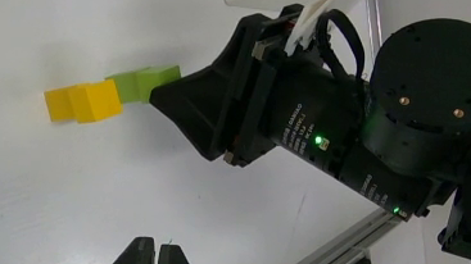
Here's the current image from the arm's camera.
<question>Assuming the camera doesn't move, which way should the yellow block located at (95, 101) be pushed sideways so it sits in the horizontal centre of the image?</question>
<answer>right</answer>
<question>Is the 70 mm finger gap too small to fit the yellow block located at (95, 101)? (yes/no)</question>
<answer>no</answer>
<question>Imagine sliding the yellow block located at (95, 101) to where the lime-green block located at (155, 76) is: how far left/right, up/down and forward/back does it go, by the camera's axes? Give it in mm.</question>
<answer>right: 41 mm; up: 26 mm; forward: 36 mm</answer>
